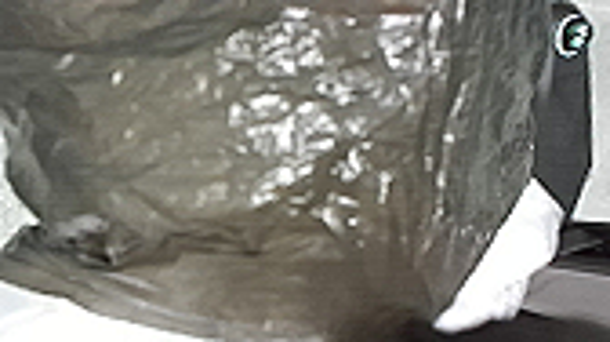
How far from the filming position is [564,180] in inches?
20.24

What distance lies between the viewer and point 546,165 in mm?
499

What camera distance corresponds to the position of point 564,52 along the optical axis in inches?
19.23

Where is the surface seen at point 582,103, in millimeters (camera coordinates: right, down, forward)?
(434, -105, 514)

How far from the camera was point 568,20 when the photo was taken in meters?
0.475

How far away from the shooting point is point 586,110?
20.35 inches

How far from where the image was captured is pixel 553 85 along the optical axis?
492mm

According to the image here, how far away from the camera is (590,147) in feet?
1.691

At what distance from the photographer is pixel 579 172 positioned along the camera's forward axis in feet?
1.717

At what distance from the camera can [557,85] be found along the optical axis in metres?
0.494
